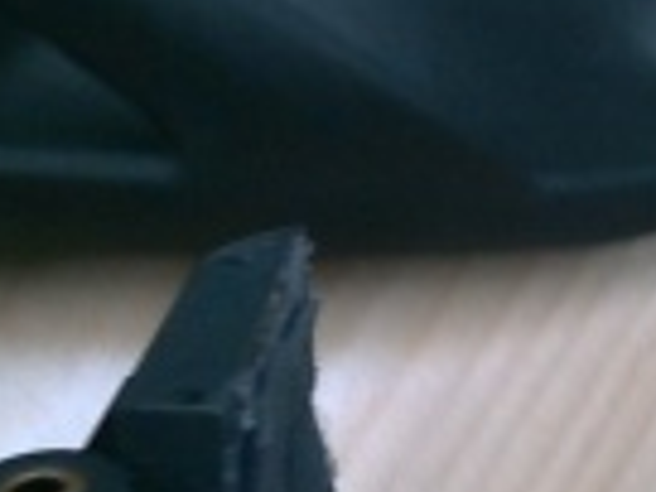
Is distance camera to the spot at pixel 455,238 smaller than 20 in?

Yep

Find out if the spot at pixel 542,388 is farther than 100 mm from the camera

Yep

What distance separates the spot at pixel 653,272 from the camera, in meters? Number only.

0.212

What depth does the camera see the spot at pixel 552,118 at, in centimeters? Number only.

19.4

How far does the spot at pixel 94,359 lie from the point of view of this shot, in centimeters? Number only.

18.1

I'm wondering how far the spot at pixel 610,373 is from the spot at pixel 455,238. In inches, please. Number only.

1.6

